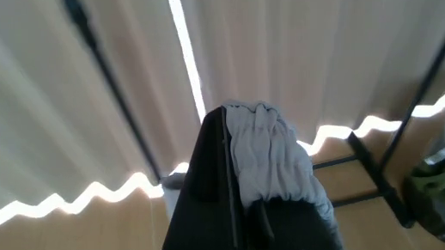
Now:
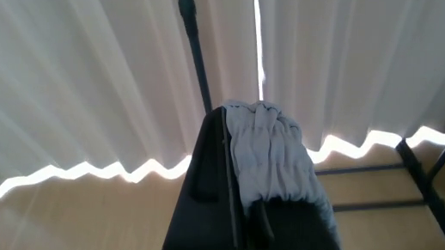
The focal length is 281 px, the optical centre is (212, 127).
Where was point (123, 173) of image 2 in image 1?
[62, 204]
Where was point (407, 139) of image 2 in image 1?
[355, 130]
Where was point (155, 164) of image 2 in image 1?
[98, 187]
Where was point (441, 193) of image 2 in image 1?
[392, 183]
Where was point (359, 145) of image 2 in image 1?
[311, 142]
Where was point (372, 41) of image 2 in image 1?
[308, 35]
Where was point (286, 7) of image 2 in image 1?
[210, 4]
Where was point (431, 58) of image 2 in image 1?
[368, 48]
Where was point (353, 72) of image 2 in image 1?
[294, 69]
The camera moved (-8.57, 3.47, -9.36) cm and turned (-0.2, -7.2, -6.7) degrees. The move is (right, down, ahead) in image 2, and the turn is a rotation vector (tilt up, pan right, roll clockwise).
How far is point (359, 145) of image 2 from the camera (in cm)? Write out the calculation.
Match in image 1: (311, 142)
Lens distortion: small
Corrected for the turn = (311, 142) rotated by (0.2, 7.2, 6.7) degrees = (350, 156)
Parallax in y = 156 - 145 = 11 px
Pixels from centre = 156 - 127 = 29 px
Depth = (focal length × move down - pixels from centre × move ahead) / parallax = (281 × 3.47 - 29 × (-9.36)) / 11 = (975.07 - (-271.44)) / 11 = 1246.51 / 11 = 113.3 cm
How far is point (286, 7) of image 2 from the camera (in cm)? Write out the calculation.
Match in image 1: (210, 4)
Lens distortion: small
Corrected for the turn = (210, 4) rotated by (0.2, 7.2, 6.7) degrees = (260, 4)
Parallax in x = 260 - 286 = -26 px
Pixels from centre = 260 - 212 = 48 px
Depth = (focal length × move right - pixels from centre × move ahead) / parallax = (281 × (-8.57) - 48 × (-9.36)) / (-26) = (-2408.17 - (-449.28)) / (-26) = -1958.89 / (-26) = 75.3 cm
